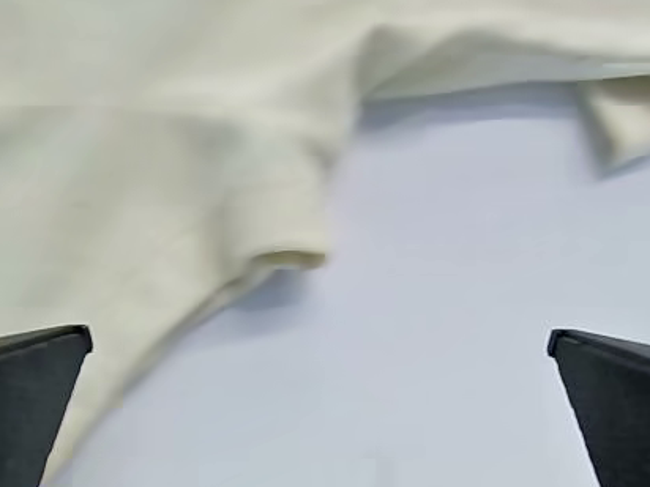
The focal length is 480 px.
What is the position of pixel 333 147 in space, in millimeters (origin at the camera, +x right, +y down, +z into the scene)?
(3, -28, 145)

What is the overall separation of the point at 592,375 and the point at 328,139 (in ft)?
0.307

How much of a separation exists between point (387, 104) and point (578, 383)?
10.0 centimetres

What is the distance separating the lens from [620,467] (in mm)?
72

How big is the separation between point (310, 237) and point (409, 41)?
0.072m

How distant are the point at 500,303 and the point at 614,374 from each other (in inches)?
3.33

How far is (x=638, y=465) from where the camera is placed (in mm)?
68

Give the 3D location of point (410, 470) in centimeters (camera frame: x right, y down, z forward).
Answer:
(2.6, 6.7, 13.5)

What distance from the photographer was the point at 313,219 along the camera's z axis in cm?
13.5

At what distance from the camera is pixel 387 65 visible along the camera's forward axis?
0.513ft

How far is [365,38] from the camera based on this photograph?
15.3cm

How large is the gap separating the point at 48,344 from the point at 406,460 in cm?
10.1

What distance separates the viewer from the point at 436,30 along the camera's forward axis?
0.533 ft

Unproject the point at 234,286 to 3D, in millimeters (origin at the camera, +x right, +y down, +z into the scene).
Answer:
(-24, 12, 128)

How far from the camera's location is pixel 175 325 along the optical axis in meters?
0.120

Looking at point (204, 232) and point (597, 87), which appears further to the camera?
point (597, 87)

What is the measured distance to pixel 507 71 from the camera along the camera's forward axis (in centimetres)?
17.5

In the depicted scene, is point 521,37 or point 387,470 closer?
point 387,470

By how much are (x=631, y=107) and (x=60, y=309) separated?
21.0 centimetres

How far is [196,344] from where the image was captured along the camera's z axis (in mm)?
123
